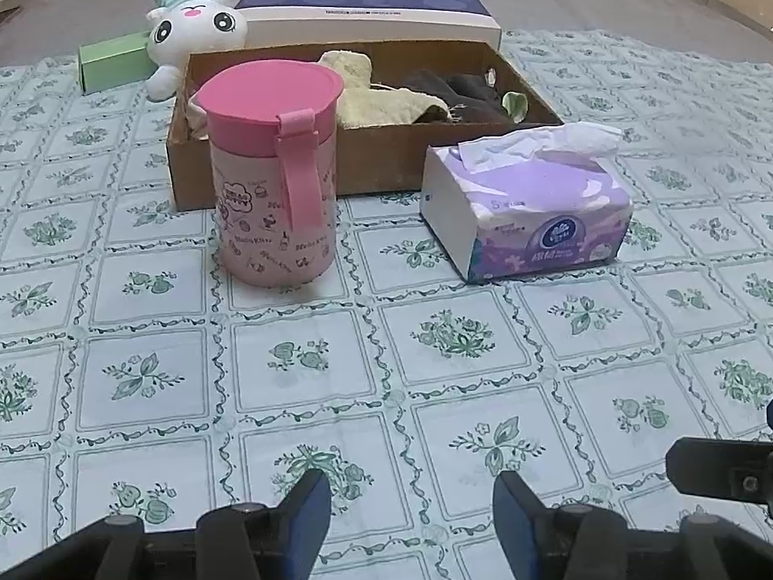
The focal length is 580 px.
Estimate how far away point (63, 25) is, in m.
0.788
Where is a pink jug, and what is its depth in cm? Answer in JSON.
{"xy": [269, 112], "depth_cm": 31.1}
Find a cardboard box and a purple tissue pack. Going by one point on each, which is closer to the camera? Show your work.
Cardboard box: at (381, 158), depth ≈ 45.8 cm
Purple tissue pack: at (537, 214), depth ≈ 38.9 cm
Depths: 38.9 < 45.8
Closer to the camera: purple tissue pack
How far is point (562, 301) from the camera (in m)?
0.413
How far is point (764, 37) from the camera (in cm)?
124.3
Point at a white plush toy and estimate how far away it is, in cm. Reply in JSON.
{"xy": [195, 17], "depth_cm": 56.9}
